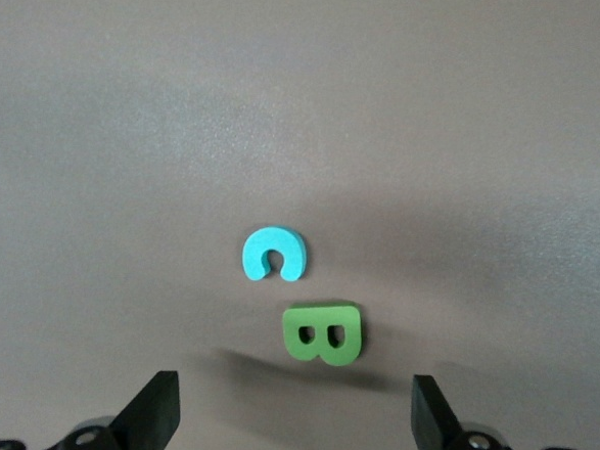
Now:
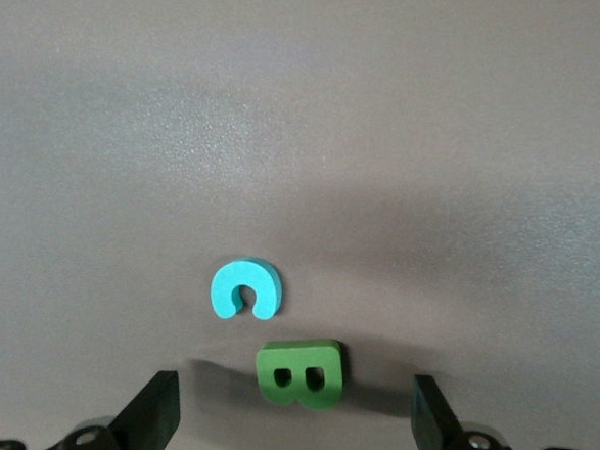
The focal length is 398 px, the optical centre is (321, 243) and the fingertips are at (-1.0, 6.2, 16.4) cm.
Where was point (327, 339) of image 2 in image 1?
[347, 301]
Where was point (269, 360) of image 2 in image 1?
[294, 319]
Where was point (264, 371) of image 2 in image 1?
[289, 329]
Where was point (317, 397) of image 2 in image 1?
[338, 353]
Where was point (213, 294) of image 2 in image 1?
[244, 257]
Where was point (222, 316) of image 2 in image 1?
[252, 278]
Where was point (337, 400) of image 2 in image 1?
[356, 356]
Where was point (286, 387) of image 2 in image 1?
[310, 343]
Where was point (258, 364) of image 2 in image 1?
[284, 322]
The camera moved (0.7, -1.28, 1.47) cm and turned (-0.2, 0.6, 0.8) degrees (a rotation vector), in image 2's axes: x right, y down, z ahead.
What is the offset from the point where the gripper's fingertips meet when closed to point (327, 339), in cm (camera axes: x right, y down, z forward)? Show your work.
Same point in image 1: (347, 301)
Lens distortion: small
Without the rotation = (347, 301) rotated by (0.2, -0.6, -0.8) degrees = (344, 299)
Disparity in y = 299 − 339 = -40 px
Pixels from centre = 299 − 243 = 56 px
Depth = (focal length × move down − pixels from centre × move ahead) / disparity = (398 × (-1.28) − 56 × 1.47) / (-40) = (-509.44 − 82.32) / (-40) = -591.76 / (-40) = 14.8 cm
Right of the camera = (x − centre x) × depth / focal length = (327 − 321) × 14.8 / 398 = 0.2 cm
Down from the camera = (y − centre y) × depth / focal length = (339 − 243) × 14.8 / 398 = 3.6 cm
Offset = (right, down, depth) − fingertips = (0.2, 3.6, 14.8) − (-1.0, 6.2, 16.4) = (1.2, -2.6, -1.6) cm
Is that point where the fingertips would close? no
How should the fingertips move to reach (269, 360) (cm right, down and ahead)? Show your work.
Same point in image 1: (294, 319)
Lens distortion: small
Without the rotation = (294, 319) rotated by (0.2, -0.6, -0.8) degrees = (291, 318)
Disparity in y = 318 − 360 = -42 px
Pixels from centre = 318 − 243 = 75 px
Depth = (focal length × move down − pixels from centre × move ahead) / disparity = (398 × (-1.28) − 75 × 1.47) / (-42) = (-509.44 − 110.25) / (-42) = -619.69 / (-42) = 14.8 cm
Right of the camera = (x − centre x) × depth / focal length = (269 − 321) × 14.8 / 398 = -1.9 cm
Down from the camera = (y − centre y) × depth / focal length = (360 − 243) × 14.8 / 398 = 4.4 cm
Offset = (right, down, depth) − fingertips = (-1.9, 4.4, 14.8) − (-1.0, 6.2, 16.4) = (-0.9, -1.8, -1.6) cm
Is that point where the fingertips would close? no
